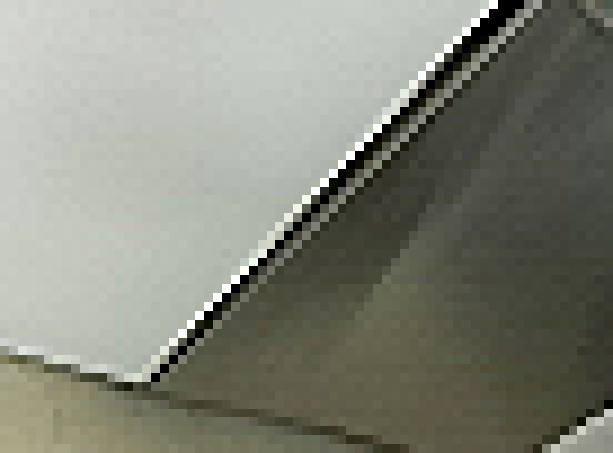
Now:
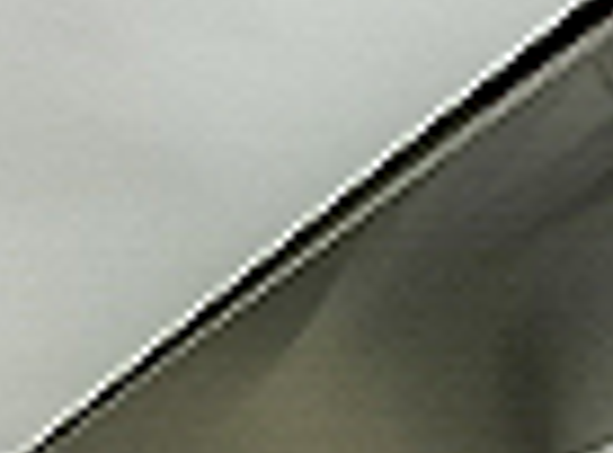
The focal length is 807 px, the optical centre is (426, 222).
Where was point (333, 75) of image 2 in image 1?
[355, 29]
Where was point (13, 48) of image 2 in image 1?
[112, 29]
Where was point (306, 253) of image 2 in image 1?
[355, 186]
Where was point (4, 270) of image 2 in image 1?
[121, 215]
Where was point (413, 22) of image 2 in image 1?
out of view
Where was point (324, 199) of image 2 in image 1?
[364, 138]
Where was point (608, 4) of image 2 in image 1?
out of view
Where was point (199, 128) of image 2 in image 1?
[257, 83]
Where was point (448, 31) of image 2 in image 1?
out of view
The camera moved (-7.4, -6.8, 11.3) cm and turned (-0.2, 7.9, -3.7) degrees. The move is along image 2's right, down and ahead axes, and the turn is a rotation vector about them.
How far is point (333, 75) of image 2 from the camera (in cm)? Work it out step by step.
In image 1: (355, 29)
Lens distortion: small
With the camera's turn undone = (355, 29) rotated by (0.2, -7.9, 3.7) degrees = (254, 14)
Shift in x = 254 − 333 = -79 px
Pixels from centre = 254 − 426 = -172 px
Depth = (focal length × move right − pixels from centre × move ahead) / shift = (807 × (-7.4) − (-172) × 11.3) / (-79) = (-5971.8 − (-1943.6)) / (-79) = -4028.2 / (-79) = 51.0 cm
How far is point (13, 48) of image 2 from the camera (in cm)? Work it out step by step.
In image 1: (112, 29)
Lens distortion: small
With the camera's turn undone = (112, 29) rotated by (0.2, -7.9, 3.7) degrees = (-10, -12)
Shift in y = -12 − 48 = -60 px
Pixels from centre = -12 − 222 = -234 px
Depth = (focal length × move down − pixels from centre × move ahead) / shift = (807 × (-6.8) − (-234) × 11.3) / (-60) = (-5487.6 − (-2644.2)) / (-60) = -2843.4 / (-60) = 47.4 cm
